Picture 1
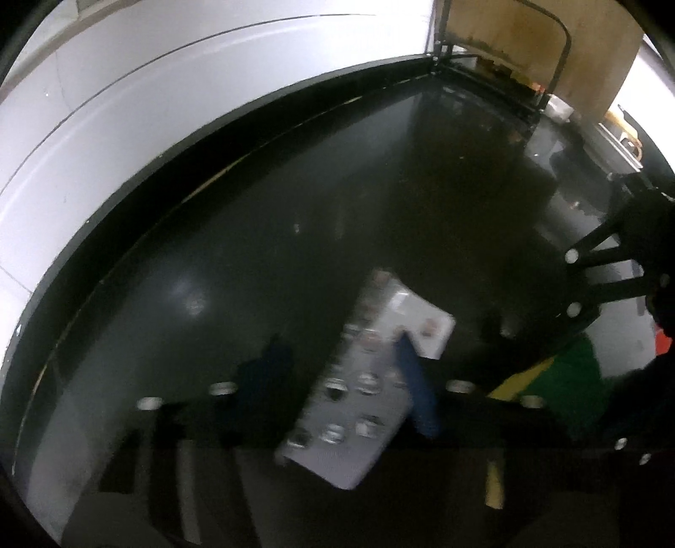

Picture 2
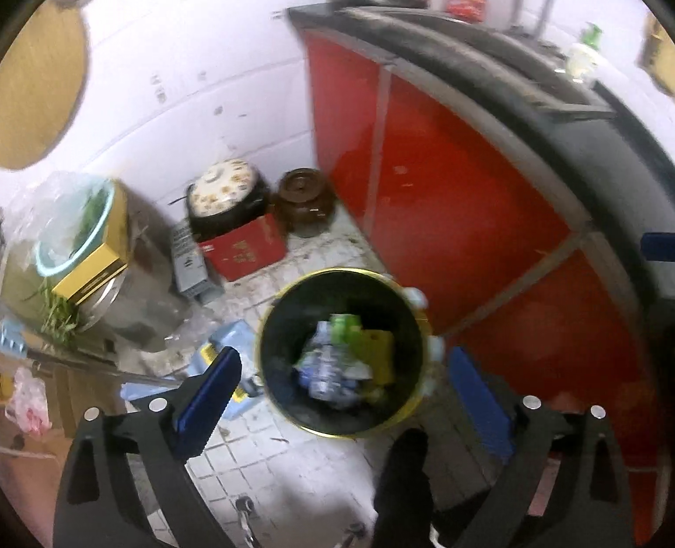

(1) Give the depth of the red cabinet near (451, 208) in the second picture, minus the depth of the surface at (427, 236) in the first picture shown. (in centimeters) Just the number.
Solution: 25.1
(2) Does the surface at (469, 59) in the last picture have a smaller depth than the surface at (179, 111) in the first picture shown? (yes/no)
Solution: no
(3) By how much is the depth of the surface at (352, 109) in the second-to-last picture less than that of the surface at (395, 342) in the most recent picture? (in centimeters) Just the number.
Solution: 23.8
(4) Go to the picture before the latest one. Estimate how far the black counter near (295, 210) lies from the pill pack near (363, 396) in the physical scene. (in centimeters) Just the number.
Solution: 12.1
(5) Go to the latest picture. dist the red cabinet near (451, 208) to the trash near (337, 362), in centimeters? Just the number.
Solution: 34.5
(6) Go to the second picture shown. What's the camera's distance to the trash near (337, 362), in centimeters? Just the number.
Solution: 49.0
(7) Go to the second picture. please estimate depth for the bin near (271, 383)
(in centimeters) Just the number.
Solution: 35.4
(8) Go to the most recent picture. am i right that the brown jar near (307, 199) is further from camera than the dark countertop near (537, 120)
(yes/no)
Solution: yes
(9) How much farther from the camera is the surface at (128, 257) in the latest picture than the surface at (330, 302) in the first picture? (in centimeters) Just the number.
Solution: 40.8
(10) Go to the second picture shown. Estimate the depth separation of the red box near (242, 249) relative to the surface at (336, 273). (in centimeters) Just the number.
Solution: 41.0
